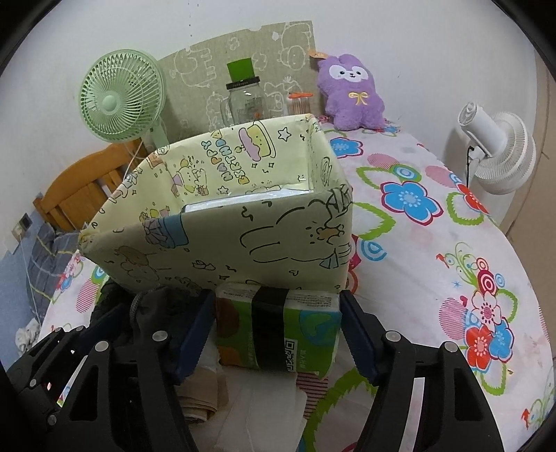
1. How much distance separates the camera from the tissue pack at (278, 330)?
Approx. 101 millimeters.
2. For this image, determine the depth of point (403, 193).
Approx. 228 millimeters.
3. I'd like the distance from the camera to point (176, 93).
Approx. 447 millimeters.
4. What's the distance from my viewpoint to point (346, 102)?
Approx. 360 millimeters.
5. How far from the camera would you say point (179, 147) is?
Approx. 213 millimeters.
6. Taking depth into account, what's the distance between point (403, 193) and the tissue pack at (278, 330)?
Approx. 226 millimeters.
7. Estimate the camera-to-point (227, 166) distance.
Approx. 229 millimeters.
